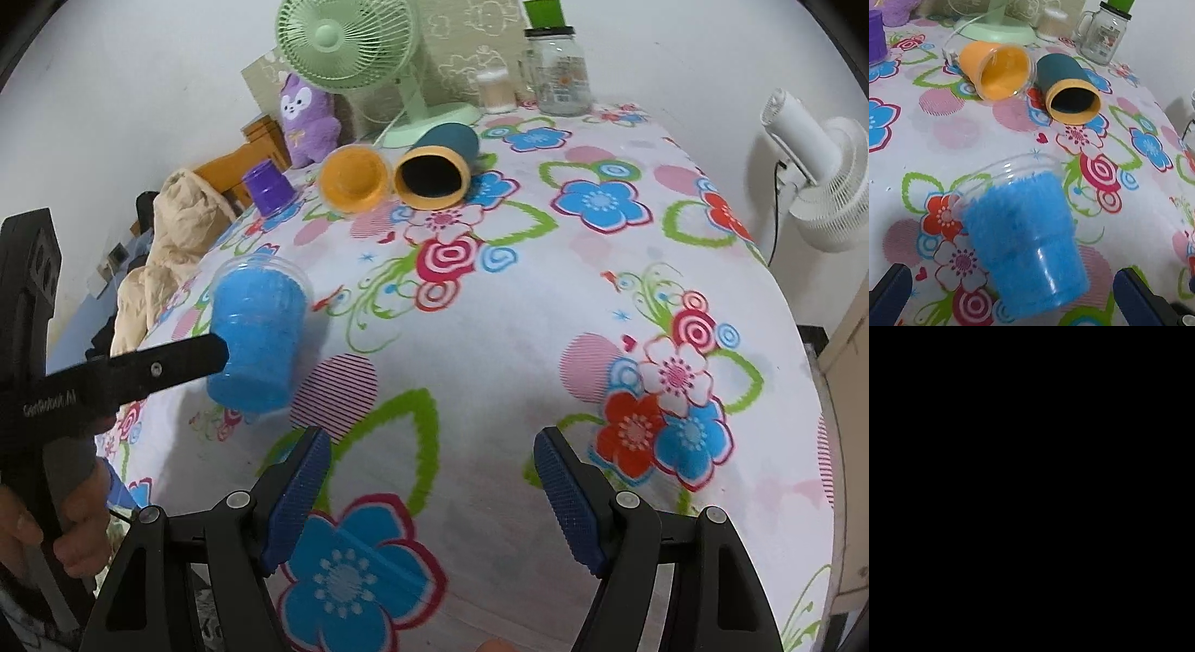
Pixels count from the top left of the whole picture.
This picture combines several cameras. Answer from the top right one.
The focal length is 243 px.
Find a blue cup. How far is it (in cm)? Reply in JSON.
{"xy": [1026, 240], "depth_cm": 11.9}
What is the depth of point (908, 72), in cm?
27.9
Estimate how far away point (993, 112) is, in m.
0.262
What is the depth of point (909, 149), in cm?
20.7
